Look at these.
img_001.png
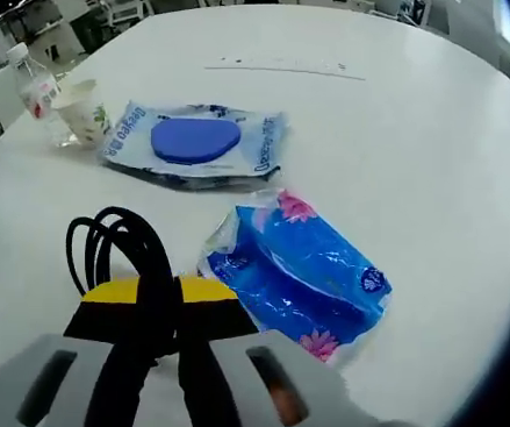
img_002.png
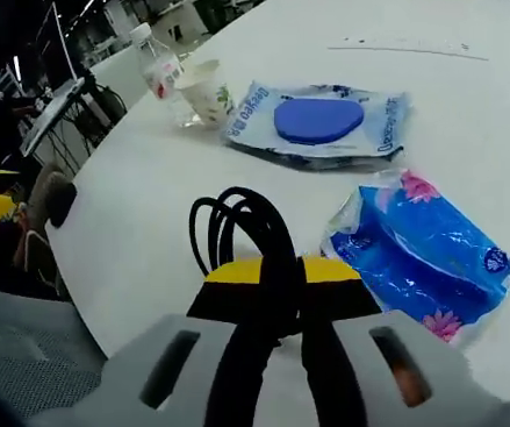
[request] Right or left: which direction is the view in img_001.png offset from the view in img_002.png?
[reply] right
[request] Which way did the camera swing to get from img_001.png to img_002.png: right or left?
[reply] left
